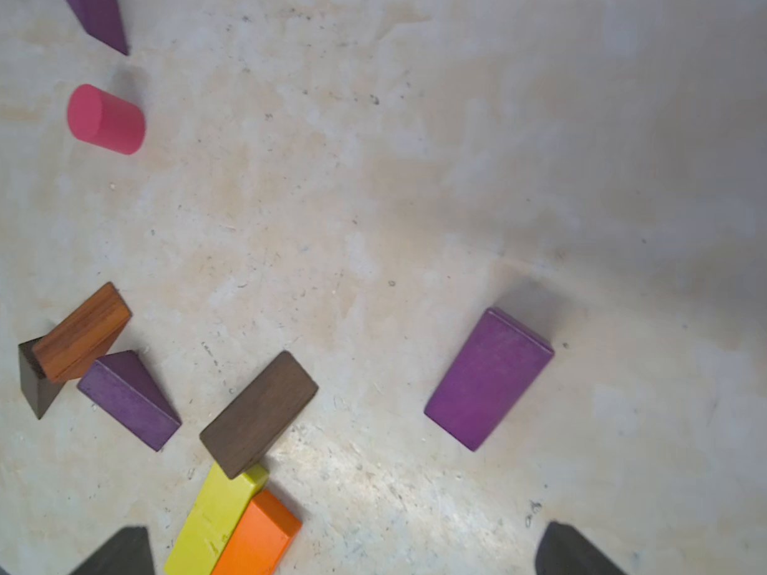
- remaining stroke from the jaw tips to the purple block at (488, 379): 81 mm
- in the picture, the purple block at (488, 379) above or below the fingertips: Above
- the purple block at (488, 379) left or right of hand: Right
